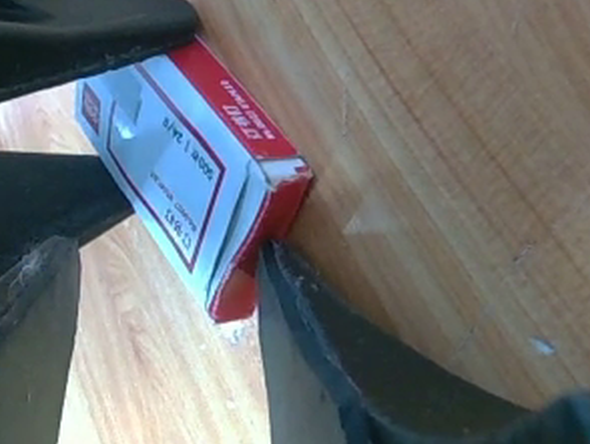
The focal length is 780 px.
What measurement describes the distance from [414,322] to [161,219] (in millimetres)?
60

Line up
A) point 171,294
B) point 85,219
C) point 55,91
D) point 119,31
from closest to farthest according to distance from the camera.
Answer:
point 119,31
point 85,219
point 171,294
point 55,91

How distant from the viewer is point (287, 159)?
14.1 cm

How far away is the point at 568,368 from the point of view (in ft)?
0.344

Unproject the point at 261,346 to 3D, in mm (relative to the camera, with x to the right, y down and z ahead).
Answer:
(-7, 25, 160)

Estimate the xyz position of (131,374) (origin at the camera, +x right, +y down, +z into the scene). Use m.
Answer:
(-0.048, 0.044, 0.226)

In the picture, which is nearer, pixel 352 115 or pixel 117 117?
pixel 352 115

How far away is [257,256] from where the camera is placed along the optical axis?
14.6 centimetres

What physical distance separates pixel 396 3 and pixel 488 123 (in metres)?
0.024

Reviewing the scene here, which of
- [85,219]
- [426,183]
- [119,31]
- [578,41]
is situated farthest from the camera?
[85,219]

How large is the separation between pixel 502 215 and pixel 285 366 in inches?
1.42

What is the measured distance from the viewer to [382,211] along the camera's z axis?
5.02 inches

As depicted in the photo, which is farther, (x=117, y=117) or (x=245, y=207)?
(x=117, y=117)

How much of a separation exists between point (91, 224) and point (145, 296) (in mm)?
47

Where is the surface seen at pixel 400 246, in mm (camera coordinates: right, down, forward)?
(16, 3, 126)

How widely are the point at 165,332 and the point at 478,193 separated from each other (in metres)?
0.114

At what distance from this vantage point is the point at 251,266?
150mm

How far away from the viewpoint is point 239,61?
0.502 ft

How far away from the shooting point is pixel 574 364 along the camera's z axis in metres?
0.104

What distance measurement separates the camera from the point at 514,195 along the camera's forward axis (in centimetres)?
10.6

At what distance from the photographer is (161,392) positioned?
0.690 ft

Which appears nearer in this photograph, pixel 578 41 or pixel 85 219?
pixel 578 41
